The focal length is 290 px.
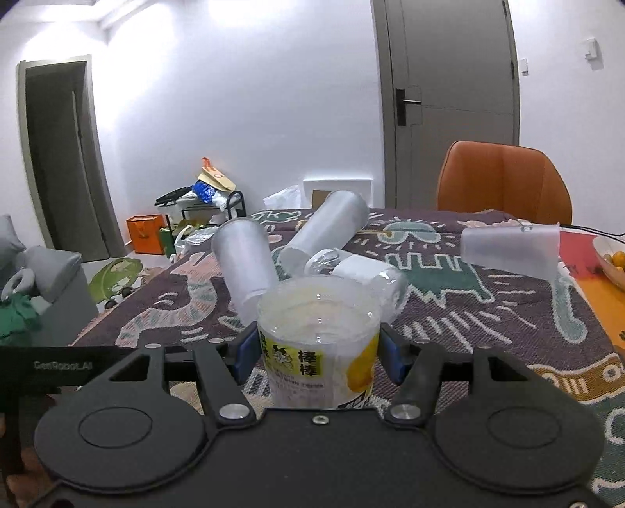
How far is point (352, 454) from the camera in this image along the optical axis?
0.147 feet

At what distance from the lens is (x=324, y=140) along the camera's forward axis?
1735mm

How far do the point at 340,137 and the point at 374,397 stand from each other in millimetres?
1720

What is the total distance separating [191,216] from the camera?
1.973 metres

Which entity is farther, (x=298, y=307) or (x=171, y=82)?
(x=171, y=82)

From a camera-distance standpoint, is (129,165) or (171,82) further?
(129,165)

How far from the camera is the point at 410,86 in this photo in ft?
4.747

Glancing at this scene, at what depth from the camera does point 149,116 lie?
1.859 meters

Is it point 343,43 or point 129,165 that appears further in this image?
point 129,165

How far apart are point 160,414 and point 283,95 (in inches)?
76.25

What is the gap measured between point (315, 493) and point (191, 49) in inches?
93.77

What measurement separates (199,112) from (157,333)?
6.562 feet

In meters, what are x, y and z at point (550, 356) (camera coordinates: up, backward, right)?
(-0.100, -0.218, 0.236)

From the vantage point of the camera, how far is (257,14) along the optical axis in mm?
1391

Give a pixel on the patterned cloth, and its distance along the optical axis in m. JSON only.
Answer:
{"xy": [489, 312], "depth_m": 0.298}

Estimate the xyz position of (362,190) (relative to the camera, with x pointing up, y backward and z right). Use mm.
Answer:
(433, -1796, 268)

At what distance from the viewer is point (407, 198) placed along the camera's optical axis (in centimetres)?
177.1

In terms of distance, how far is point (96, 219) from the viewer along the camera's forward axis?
2196 millimetres
